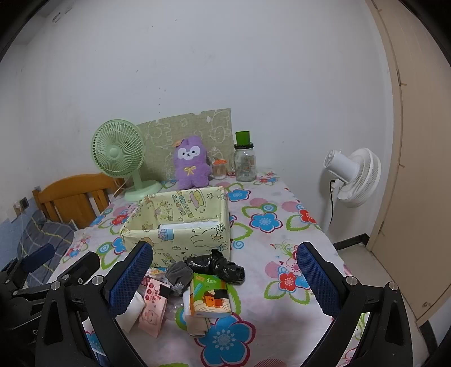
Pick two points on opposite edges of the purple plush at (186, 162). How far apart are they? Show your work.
Actual size: about 12.7 cm
Edge pixels: (174, 164), (206, 160)
Size in pixels = sqrt((206 - 174)^2 + (164 - 160)^2) = 32 px
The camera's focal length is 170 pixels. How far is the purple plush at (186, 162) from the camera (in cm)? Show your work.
Distance from the camera = focal length * actual size / size in pixels = 170 * 12.7 / 32 = 67.5 cm
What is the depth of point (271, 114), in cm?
68.6
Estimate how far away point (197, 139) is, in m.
0.693
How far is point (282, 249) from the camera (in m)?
0.325
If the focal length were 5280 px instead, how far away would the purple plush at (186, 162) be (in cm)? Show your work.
Distance from the camera = focal length * actual size / size in pixels = 5280 * 12.7 / 32 = 2095.5 cm
